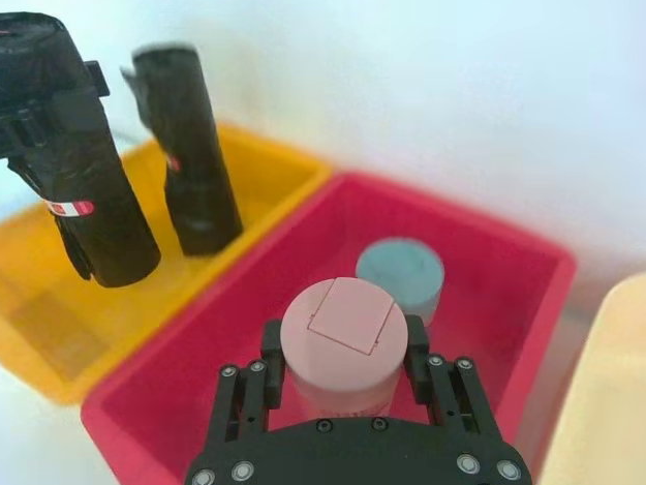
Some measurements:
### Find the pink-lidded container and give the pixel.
344,364

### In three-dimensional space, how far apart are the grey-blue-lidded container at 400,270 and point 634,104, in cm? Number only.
14.5

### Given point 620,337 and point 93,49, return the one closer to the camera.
point 620,337

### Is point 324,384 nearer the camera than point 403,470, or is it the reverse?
point 403,470

